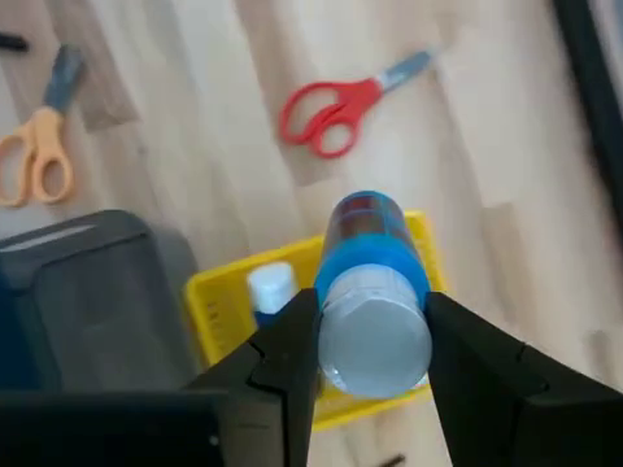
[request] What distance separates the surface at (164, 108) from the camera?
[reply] 0.315 m.
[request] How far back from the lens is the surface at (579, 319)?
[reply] 0.311 m.
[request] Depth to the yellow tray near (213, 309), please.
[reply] 0.278 m.
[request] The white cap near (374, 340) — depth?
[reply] 0.092 m.
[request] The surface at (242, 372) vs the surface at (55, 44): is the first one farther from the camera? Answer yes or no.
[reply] No.
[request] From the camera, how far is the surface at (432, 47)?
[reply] 0.310 m.
